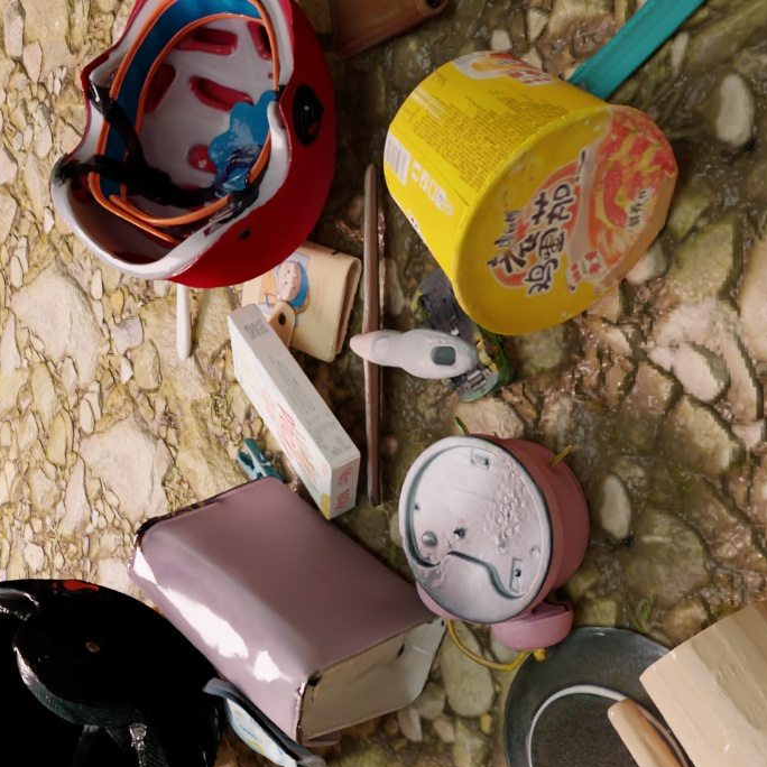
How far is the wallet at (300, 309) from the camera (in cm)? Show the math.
Edges: (243, 285), (348, 320)
Physical size ≈ 8.7 cm
Apparent size = √((348 - 243)² + (320 - 285)²) = 111 px
Focal length ≈ 1030 px
Distance = focal length · physical size / apparent size = 1030 · 8.7 / 111 = 80.7 cm
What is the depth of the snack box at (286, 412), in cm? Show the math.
Edges: (227, 316), (355, 505)
Physical size ≈ 17.4 cm
Apparent size = √((355 - 227)² + (505 - 316)²) = 228 px
Distance = focal length · physical size / apparent size = 1030 · 17.4 / 228 = 78.6 cm
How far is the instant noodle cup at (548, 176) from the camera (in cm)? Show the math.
Edges: (444, 63), (594, 304)
Physical size ≈ 16.0 cm
Apparent size = √((594 - 444)² + (304 - 63)²) = 284 px
Distance = focal length · physical size / apparent size = 1030 · 16.0 / 284 = 58.0 cm
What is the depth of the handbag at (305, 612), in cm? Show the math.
Edges: (178, 510), (403, 707)
Physical size ≈ 21.7 cm
Apparent size = √((403 - 178)² + (707 - 510)²) = 299 px
Distance = focal length · physical size / apparent size = 1030 · 21.7 / 299 = 74.8 cm
